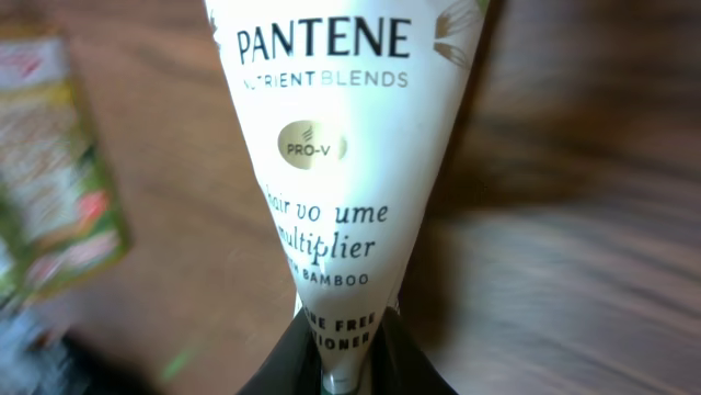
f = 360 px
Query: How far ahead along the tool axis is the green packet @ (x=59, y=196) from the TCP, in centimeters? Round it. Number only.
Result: 10
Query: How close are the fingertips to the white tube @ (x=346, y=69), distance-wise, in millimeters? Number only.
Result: 66
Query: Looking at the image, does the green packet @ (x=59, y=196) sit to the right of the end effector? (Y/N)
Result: N
